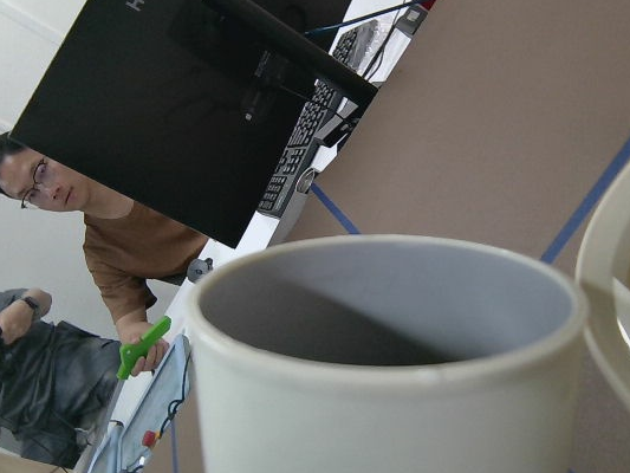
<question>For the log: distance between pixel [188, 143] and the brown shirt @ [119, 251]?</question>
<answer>94.4 cm</answer>
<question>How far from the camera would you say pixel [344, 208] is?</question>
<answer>63.7 cm</answer>
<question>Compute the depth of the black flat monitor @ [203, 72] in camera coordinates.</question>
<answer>75.3 cm</answer>
